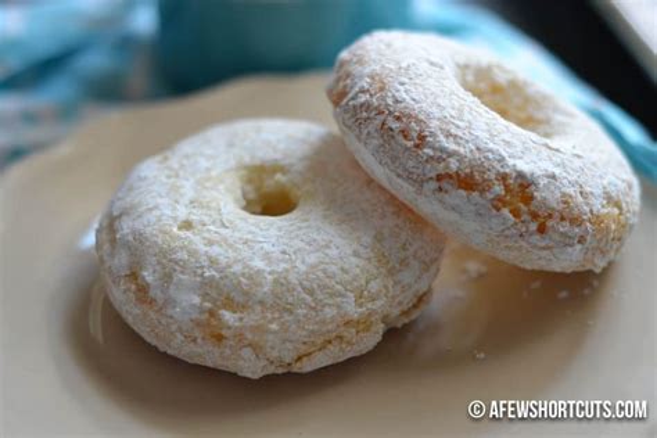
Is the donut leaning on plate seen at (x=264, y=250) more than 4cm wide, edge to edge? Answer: Yep
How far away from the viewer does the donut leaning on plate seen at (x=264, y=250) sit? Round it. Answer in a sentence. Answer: From where the picture was taken, the donut leaning on plate seen at (x=264, y=250) is about 27cm away.
